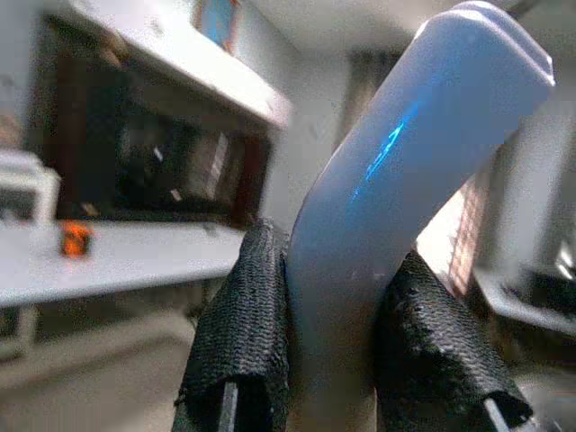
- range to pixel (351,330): 7.1 centimetres
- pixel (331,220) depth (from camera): 6.7 centimetres
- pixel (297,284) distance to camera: 7.1 centimetres
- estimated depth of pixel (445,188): 6.8 centimetres
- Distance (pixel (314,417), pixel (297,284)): 3.0 centimetres
